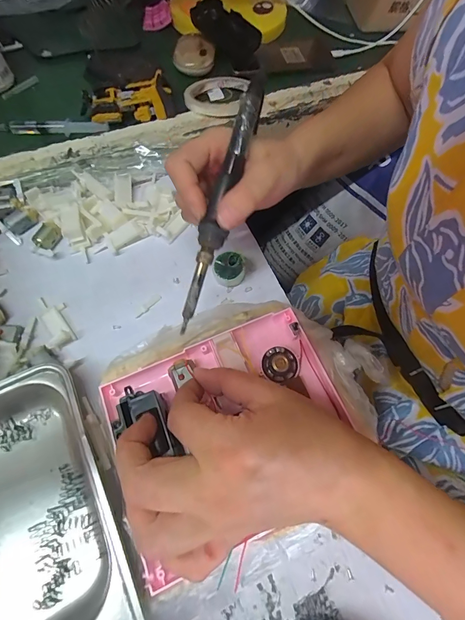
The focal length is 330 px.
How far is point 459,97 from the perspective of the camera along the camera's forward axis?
17.3cm

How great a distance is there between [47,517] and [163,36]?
0.649 meters

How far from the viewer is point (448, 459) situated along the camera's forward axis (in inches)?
12.35

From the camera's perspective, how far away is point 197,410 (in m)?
0.194

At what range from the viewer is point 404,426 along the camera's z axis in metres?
0.322

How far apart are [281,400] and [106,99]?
1.425 ft

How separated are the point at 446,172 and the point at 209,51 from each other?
43.9cm

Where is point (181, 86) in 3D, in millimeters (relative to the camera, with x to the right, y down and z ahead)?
(-73, -321, 443)

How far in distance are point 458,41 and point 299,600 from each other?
366 mm

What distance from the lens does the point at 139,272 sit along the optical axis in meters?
0.337

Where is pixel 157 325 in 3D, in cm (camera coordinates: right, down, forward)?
(-7.0, 1.2, 31.4)

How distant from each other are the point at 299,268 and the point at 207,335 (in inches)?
27.18

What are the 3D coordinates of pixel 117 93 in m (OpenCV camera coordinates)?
(-0.150, -0.282, 0.404)

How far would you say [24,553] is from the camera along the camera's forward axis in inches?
9.53

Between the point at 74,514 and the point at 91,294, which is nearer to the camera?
the point at 74,514

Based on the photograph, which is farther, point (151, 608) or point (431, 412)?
point (431, 412)

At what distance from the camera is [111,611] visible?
0.207 meters

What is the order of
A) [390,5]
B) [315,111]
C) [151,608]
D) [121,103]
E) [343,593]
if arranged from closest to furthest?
1. [151,608]
2. [343,593]
3. [121,103]
4. [315,111]
5. [390,5]

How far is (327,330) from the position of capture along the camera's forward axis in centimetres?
28.4

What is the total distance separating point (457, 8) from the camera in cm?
17.1

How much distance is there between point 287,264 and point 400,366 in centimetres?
62.3

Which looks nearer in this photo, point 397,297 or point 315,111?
point 397,297

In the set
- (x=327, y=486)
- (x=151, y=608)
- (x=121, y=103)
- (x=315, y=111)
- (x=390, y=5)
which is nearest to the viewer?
(x=327, y=486)
